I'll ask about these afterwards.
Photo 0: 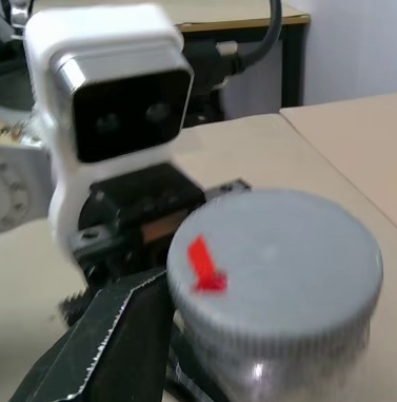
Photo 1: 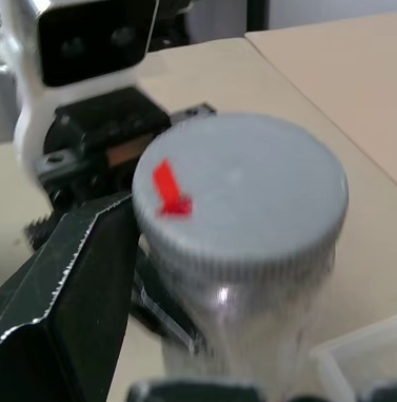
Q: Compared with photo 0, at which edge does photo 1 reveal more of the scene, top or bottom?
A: Bottom.
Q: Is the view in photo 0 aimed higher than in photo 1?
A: Yes.
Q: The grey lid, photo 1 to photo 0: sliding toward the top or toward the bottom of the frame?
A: Toward the bottom.
